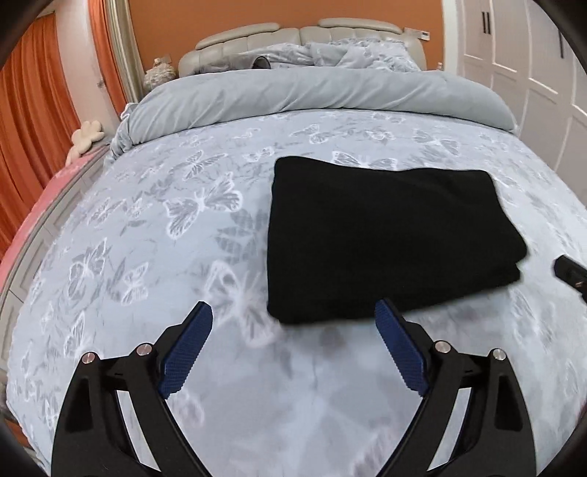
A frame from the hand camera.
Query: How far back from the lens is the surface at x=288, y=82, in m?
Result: 0.642 meters
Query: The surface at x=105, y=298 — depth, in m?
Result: 0.246 meters
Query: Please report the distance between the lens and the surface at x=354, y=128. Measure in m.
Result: 0.512 meters
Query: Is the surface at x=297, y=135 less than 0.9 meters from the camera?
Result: yes
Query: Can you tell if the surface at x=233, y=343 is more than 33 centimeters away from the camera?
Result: no
